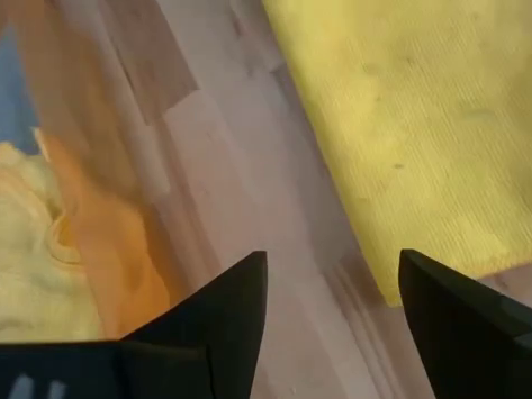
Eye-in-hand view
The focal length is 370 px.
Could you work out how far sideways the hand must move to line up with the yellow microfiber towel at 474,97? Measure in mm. 73 mm to the right
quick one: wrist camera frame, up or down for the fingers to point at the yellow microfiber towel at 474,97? Up
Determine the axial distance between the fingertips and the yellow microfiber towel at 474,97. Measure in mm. 86 mm
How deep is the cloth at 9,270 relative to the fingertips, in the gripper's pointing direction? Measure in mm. 64 mm
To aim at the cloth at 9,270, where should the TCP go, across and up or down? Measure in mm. 159 mm to the left, 41 mm down
